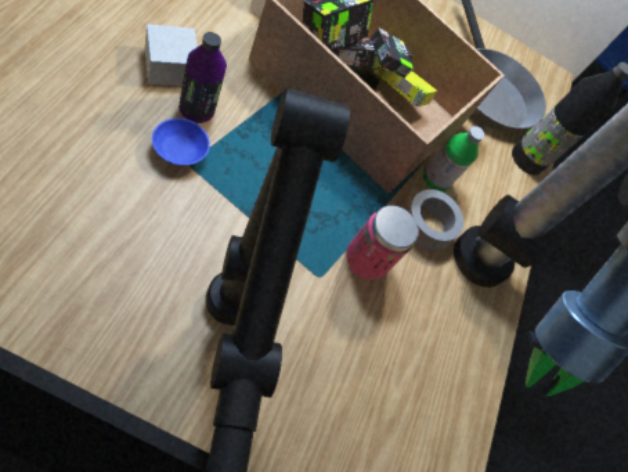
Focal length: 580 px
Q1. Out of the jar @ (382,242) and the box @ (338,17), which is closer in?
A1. the jar

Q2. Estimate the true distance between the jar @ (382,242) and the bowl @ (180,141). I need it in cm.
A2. 41.0 centimetres

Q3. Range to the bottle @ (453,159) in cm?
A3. 111.2 centimetres

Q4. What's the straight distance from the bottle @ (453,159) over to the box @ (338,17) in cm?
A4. 34.7 centimetres

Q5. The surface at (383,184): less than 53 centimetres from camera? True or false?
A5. false

